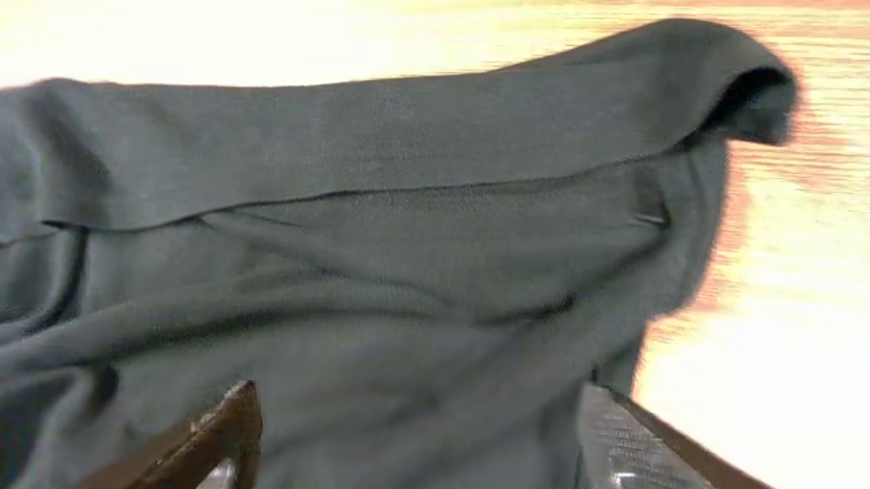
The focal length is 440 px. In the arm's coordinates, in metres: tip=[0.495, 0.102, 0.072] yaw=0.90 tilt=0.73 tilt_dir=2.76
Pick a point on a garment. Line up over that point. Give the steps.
Garment: at (403, 249)
Spot straight below the gripper: (482, 386)
Error right in the picture ≈ -0.035 m
Error up in the picture ≈ 0.058 m
Picture right, in the arm's axes = (cos(yaw), sin(yaw)) = (cos(0.90), sin(0.90)) = (0.622, 0.783)
Picture up, in the arm's axes = (-sin(yaw), cos(yaw)) = (-0.783, 0.622)
Move = error right × picture right + error up × picture up = -0.035 × (0.622, 0.783) + 0.058 × (-0.783, 0.622) = (-0.067, 0.009) m
New position = tip + move = (0.495, 0.102) + (-0.067, 0.009) = (0.428, 0.111) m
Length of the move = √((-0.067)² + 0.009²) = 0.068 m
Already lined up (within 0.02 m)? 0.068 ≥ 0.02, so no
